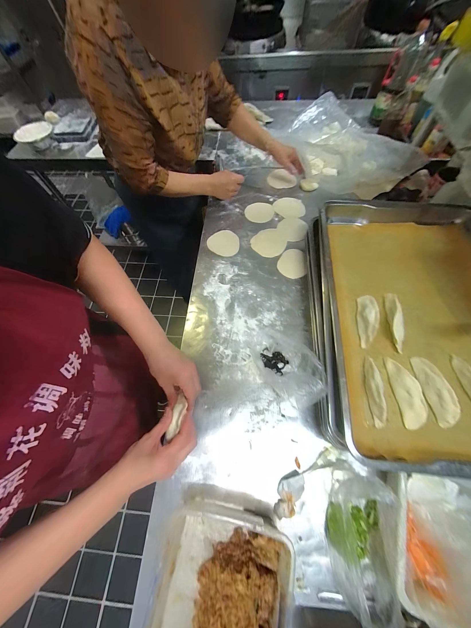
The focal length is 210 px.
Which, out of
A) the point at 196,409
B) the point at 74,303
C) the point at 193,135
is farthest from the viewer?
the point at 193,135

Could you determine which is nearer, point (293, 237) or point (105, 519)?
point (105, 519)

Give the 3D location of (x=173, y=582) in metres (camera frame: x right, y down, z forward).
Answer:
(-0.110, 0.474, 0.375)

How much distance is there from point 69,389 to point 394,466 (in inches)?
18.18

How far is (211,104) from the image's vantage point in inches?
26.43

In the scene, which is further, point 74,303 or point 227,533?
point 227,533

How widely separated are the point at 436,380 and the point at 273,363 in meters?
0.305

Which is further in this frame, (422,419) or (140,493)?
(140,493)

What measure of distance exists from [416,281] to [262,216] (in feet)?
1.612

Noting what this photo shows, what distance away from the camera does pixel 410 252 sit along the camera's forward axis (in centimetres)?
53.5

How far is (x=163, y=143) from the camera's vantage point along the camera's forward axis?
568 millimetres

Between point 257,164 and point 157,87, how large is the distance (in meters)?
0.490

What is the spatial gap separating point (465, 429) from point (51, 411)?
631 mm

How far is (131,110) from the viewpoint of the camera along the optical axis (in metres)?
0.479

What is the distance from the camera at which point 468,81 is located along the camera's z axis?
0.486m

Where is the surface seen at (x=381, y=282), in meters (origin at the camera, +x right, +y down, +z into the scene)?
(0.353, -0.077, 0.512)

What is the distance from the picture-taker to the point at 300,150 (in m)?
0.761

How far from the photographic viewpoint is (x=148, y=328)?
39.3 cm

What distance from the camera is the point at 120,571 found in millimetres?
890

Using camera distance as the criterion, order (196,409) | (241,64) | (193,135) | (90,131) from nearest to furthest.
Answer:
(196,409), (193,135), (90,131), (241,64)

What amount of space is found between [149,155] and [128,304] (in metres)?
0.453

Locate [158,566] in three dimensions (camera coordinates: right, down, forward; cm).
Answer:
(-11.4, 37.5, 31.5)

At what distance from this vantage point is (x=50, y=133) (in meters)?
0.954
